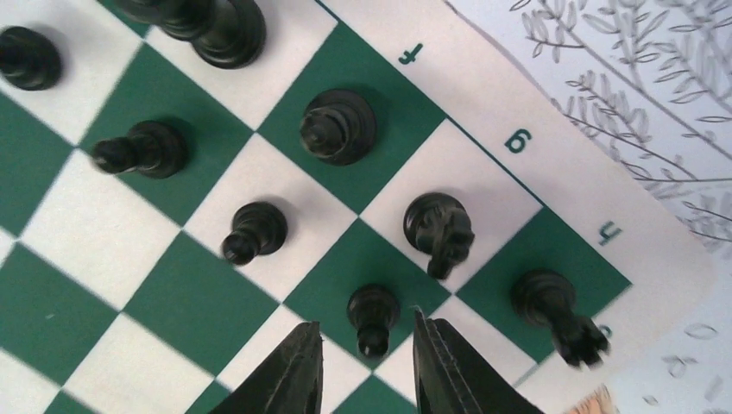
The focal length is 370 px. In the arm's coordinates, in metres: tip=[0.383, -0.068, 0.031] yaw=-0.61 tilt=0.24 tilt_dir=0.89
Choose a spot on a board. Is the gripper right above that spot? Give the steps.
Board: pixel (141, 327)
Where the gripper would land: (375, 341)
Offset right in the picture ≈ -0.076 m
Offset up in the picture ≈ -0.007 m, after correcting for the viewing angle (in raw pixels, the point is above the landing spot)
Picture right, in the arm's axes = (cos(yaw), sin(yaw)) = (cos(-0.61), sin(-0.61)) = (0.820, -0.573)
Picture up, in the arm's axes = (-sin(yaw), cos(yaw)) = (0.573, 0.820)
Move = offset right · picture right + offset up · picture up = -0.076 · (0.820, -0.573) + (-0.007) · (0.573, 0.820) = (-0.066, 0.038) m
Goal = tip + move = (0.383, -0.068) + (-0.066, 0.038) = (0.317, -0.030) m
Distance to move = √((-0.066)² + 0.038²) = 0.076 m
Lined up (within 0.02 m)? 0.076 ≥ 0.02, so no
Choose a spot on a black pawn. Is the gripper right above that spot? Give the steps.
Black pawn: pixel (28, 53)
Where the gripper would land: (375, 341)
Offset right in the picture ≈ -0.087 m
Offset up in the picture ≈ 0.075 m
Picture right, in the arm's axes = (cos(yaw), sin(yaw)) = (cos(-0.61), sin(-0.61)) = (0.820, -0.573)
Picture up, in the arm's axes = (-sin(yaw), cos(yaw)) = (0.573, 0.820)
Move = offset right · picture right + offset up · picture up = -0.087 · (0.820, -0.573) + 0.075 · (0.573, 0.820) = (-0.028, 0.111) m
Goal = tip + move = (0.383, -0.068) + (-0.028, 0.111) = (0.355, 0.043) m
Distance to move = √((-0.028)² + 0.111²) = 0.114 m
Lined up (within 0.02 m)? 0.114 ≥ 0.02, so no
